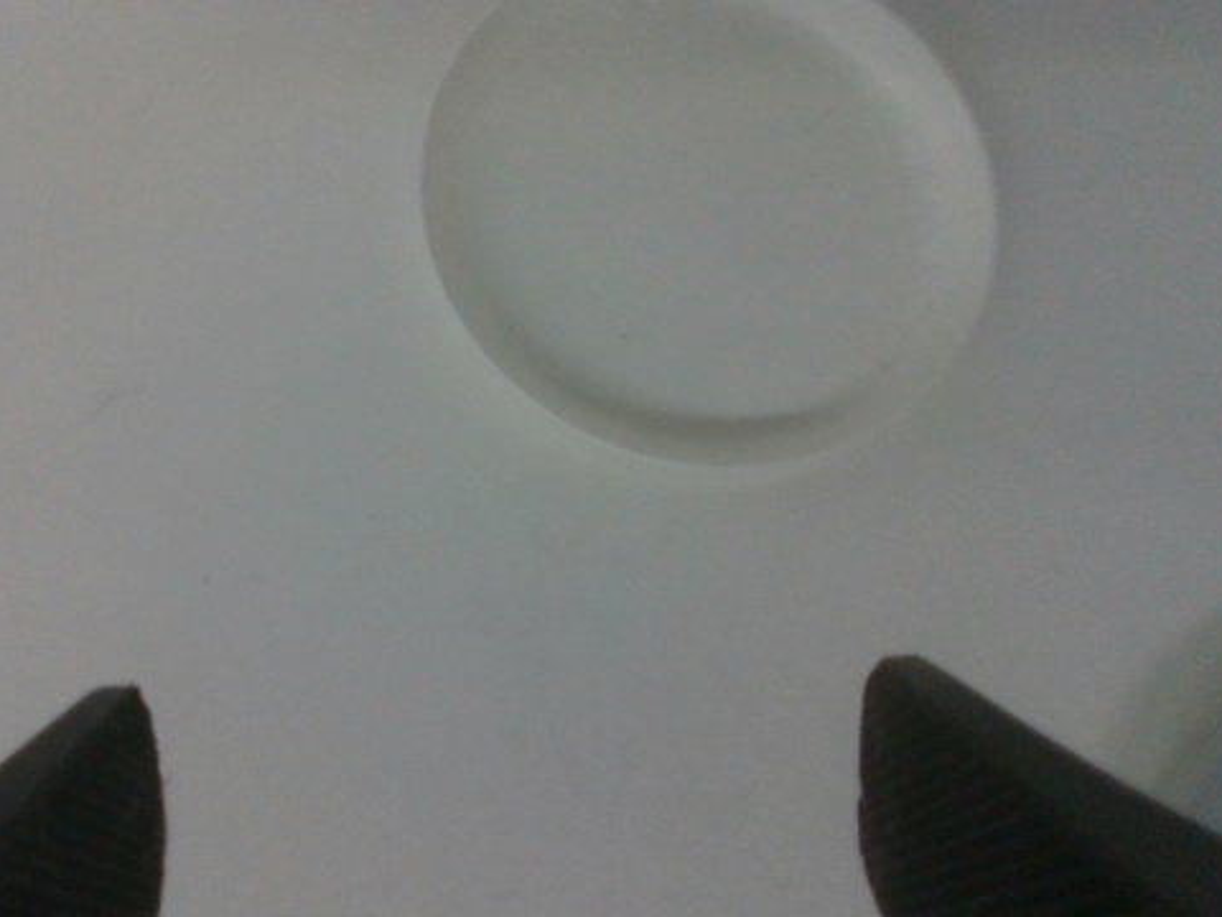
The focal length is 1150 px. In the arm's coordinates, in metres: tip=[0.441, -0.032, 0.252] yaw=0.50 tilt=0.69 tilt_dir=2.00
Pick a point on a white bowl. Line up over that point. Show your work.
White bowl: at (711, 227)
Where the gripper would land: (475, 795)
Offset right in the image: about 0.082 m
Offset up in the image: about 0.174 m
Image right, in the arm's axes = (cos(yaw), sin(yaw)) = (cos(0.50), sin(0.50)) = (0.878, 0.479)
Image up, in the arm's axes = (-sin(yaw), cos(yaw)) = (-0.479, 0.878)
Move = offset right * image right + offset up * image up = 0.082 * (0.878, 0.479) + 0.174 * (-0.479, 0.878) = (-0.011, 0.192) m
Goal = tip + move = (0.441, -0.032) + (-0.011, 0.192) = (0.430, 0.160) m
Distance to move = sqrt((-0.011)^2 + 0.192^2) = 0.192 m
Lined up to begin with (within 0.02 m)? 0.192 >= 0.02, so no
